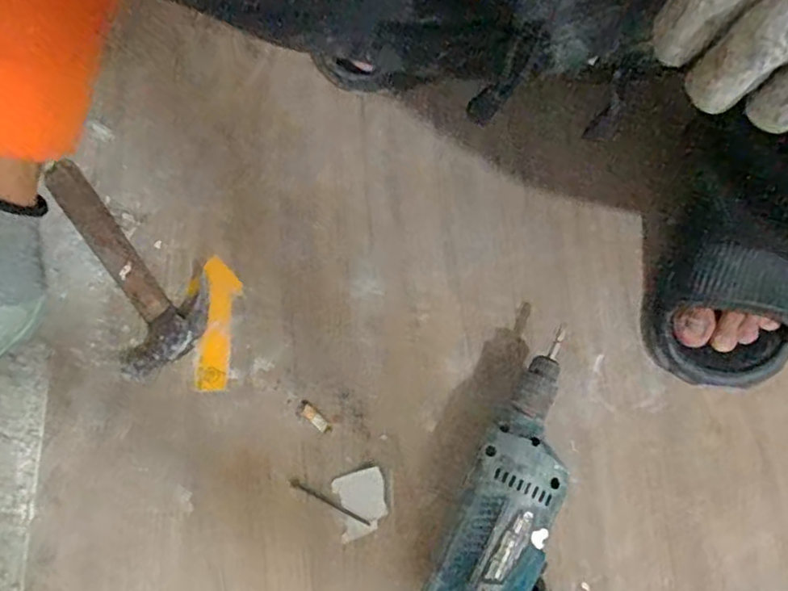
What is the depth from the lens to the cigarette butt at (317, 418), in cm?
54.8
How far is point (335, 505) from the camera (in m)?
0.530
